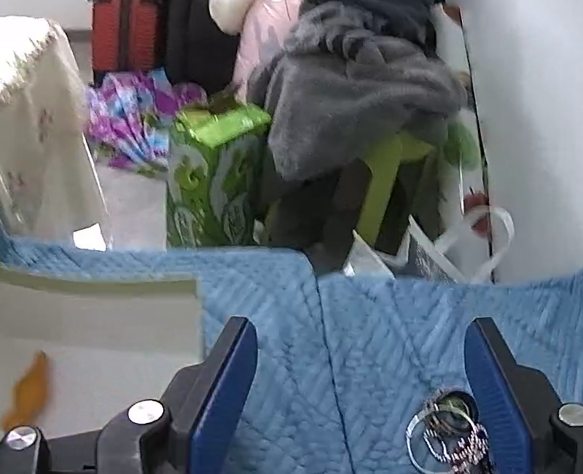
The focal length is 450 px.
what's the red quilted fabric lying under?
the quilted fabric is blue, not red

Length of the straight line joining the open box @ (x=1, y=344) and the spot @ (x=278, y=315)?
about 10.9 inches

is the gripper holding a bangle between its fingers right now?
no, there's nothing held between the fingers.

How much extra depth does the surface at (x=218, y=32) have over the surface at (x=412, y=179)?
about 16.1 inches

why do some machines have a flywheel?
a flywheel stores spinning energy and helps keep the machine's speed steady.

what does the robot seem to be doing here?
it looks like it's sorting or picking up bangles and other small items, maybe to put them in the pale tray.

